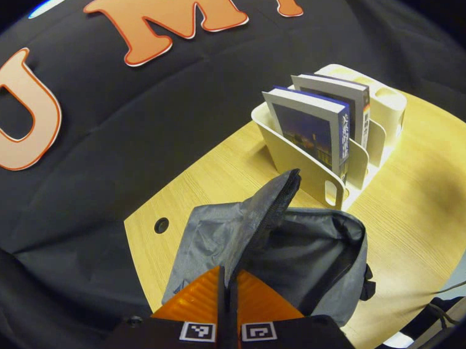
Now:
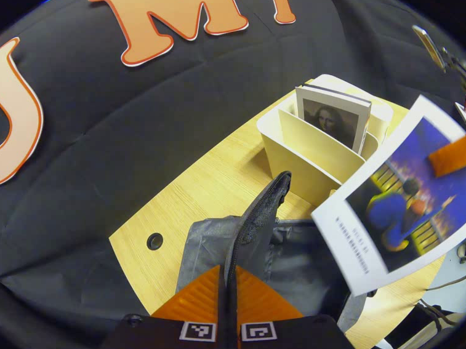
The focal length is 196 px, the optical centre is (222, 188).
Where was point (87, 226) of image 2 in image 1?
[101, 208]
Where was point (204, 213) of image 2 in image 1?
[208, 201]
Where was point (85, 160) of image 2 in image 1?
[100, 149]
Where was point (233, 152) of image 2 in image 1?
[243, 144]
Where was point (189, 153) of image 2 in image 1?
[200, 144]
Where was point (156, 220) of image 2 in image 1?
[166, 205]
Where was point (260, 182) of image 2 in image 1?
[264, 173]
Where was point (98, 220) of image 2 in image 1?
[113, 203]
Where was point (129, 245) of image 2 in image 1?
[139, 228]
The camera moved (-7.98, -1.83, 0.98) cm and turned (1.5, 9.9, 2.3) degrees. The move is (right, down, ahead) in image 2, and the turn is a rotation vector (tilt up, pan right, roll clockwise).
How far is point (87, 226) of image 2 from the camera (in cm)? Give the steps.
In image 1: (101, 208)
Lens distortion: too large to triangulate
Depth ≈ 46.2 cm
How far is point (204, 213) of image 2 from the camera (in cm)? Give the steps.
In image 1: (208, 201)
Lens distortion: small
With the camera's turn undone = (208, 201) rotated by (-1.5, -9.9, -2.3) degrees = (174, 208)
Disparity in x = 174 - 204 = -30 px
Pixels from centre = 174 - 222 = -48 px
Depth = (focal length * move right - pixels from centre * move ahead) / disparity = (196 * (-7.98) - (-48) * 0.98) / (-30) = (-1564.08 - (-47.04)) / (-30) = -1517.04 / (-30) = 50.6 cm
